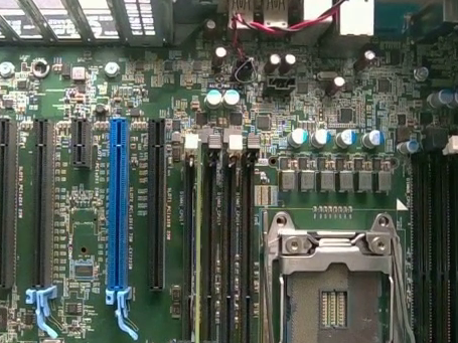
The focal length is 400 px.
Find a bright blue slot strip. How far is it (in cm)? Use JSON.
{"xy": [118, 210], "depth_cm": 20.8}
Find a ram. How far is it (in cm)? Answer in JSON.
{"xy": [198, 250], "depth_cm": 21.3}
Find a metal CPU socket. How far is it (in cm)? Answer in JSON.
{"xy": [338, 307], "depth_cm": 21.3}
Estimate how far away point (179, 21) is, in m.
0.218
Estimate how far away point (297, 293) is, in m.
0.212
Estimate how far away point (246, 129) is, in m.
0.218
